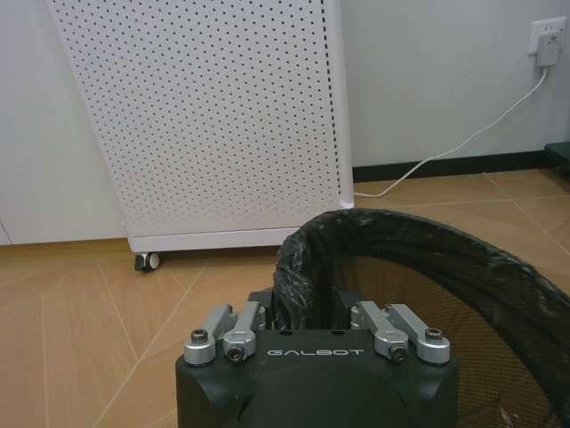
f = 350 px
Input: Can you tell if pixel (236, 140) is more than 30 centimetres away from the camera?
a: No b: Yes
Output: b: Yes
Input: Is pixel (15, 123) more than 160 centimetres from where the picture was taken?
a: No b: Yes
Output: a: No
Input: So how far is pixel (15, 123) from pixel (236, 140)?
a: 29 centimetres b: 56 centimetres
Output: b: 56 centimetres
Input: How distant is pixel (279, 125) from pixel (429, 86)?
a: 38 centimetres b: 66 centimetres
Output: b: 66 centimetres
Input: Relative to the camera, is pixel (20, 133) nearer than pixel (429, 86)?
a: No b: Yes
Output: b: Yes
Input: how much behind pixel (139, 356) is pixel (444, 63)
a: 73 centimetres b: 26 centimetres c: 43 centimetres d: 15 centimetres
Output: c: 43 centimetres
